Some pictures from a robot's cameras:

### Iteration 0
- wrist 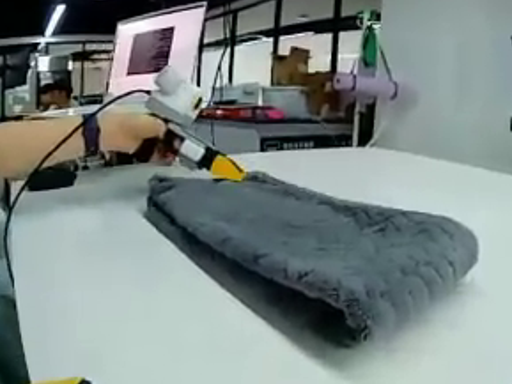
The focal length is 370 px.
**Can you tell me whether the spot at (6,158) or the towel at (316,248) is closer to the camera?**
the towel at (316,248)


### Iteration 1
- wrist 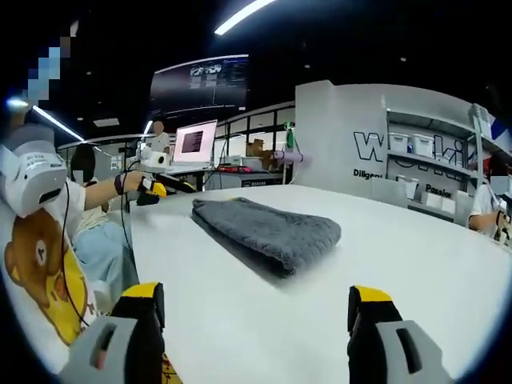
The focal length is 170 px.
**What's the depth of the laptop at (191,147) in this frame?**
81.0 centimeters

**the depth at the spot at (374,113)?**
184.0 centimeters

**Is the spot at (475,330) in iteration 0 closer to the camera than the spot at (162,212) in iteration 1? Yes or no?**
yes

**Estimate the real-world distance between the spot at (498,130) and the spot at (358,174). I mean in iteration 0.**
203.7 centimeters

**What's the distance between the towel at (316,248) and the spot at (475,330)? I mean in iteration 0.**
13.6 centimeters

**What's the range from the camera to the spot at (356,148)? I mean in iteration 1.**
214.7 centimeters

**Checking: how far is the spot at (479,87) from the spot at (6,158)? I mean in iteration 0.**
270.3 centimeters

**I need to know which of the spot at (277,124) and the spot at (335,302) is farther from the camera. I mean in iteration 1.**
the spot at (277,124)

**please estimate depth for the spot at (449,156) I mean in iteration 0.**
247.1 centimeters

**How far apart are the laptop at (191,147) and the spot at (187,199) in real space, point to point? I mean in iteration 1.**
31.9 centimeters

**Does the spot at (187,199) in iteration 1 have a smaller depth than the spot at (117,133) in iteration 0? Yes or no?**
no

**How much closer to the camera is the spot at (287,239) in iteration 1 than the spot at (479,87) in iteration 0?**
197.6 centimeters

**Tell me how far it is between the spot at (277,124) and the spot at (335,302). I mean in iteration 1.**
414.1 centimeters

